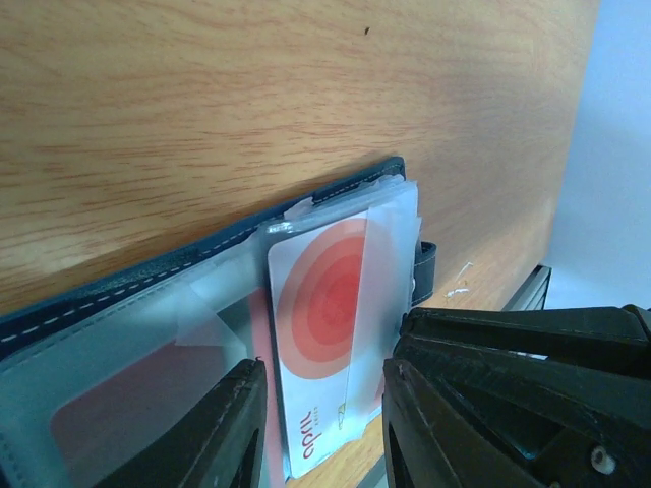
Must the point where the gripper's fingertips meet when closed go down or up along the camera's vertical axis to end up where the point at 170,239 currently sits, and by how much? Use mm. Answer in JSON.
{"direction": "up", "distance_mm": 34}

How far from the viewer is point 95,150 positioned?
2.86 inches

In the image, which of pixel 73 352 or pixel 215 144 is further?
pixel 215 144

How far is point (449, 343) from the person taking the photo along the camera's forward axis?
13.3cm

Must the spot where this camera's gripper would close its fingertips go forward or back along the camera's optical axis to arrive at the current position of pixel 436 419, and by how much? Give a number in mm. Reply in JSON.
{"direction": "back", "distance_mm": 30}

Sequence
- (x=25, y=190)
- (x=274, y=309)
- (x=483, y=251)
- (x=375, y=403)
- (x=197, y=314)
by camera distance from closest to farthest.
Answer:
(x=25, y=190), (x=197, y=314), (x=274, y=309), (x=375, y=403), (x=483, y=251)

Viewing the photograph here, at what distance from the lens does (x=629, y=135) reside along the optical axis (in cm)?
50.7

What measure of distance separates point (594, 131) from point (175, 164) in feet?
1.984

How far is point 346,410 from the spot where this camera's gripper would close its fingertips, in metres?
0.058

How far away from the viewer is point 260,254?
0.332 feet

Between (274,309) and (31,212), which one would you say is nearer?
(31,212)

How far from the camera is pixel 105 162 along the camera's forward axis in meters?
0.075

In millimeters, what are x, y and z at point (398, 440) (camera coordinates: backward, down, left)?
(-85, 43, -16)

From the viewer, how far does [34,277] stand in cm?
6.9

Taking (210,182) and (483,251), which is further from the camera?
(483,251)

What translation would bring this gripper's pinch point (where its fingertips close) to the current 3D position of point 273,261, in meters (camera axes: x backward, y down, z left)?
(-0.009, -0.028, 0.013)

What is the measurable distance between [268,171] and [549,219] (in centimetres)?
51.7

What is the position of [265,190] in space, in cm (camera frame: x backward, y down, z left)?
(-10.9, -1.4, 1.5)

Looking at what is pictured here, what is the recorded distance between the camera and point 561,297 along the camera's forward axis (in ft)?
2.036

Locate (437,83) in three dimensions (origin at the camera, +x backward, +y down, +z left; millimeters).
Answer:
(-177, -70, -52)

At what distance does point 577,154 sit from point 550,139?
7.04 inches

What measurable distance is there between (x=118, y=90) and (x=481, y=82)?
0.201 meters

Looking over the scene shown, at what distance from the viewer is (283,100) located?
10.6 centimetres

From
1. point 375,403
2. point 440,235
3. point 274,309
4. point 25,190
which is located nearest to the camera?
point 25,190

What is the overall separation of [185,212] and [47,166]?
2.9 cm

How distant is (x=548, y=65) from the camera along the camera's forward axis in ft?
1.098

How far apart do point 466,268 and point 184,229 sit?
22.2 cm
